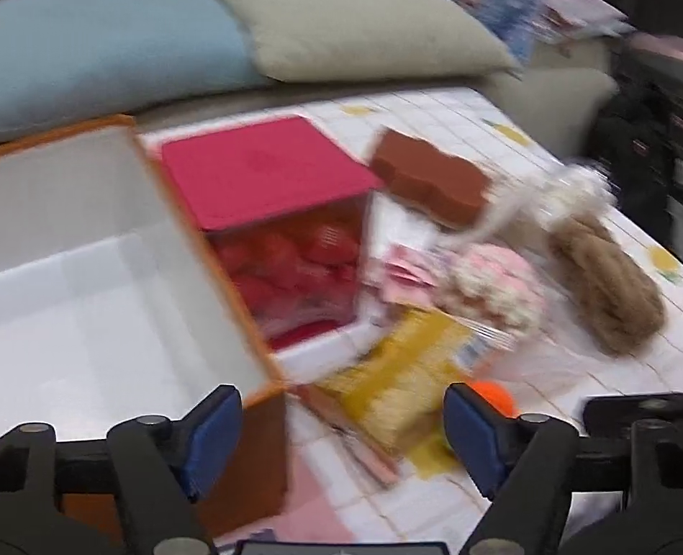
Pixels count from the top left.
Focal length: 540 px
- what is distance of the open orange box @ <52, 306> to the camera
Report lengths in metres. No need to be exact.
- 0.39 m
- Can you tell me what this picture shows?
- A gripper hovers over a table with a patterned white cloth, where an open box with a white inside sits beside a red-lidded container, a yellow packet and other assorted items, with cushions behind.
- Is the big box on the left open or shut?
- Open
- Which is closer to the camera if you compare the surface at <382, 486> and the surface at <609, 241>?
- the surface at <382, 486>
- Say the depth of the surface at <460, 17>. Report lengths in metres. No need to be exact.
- 0.82 m
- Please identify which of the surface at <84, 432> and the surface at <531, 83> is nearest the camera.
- the surface at <84, 432>
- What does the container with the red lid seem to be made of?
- Clear plastic
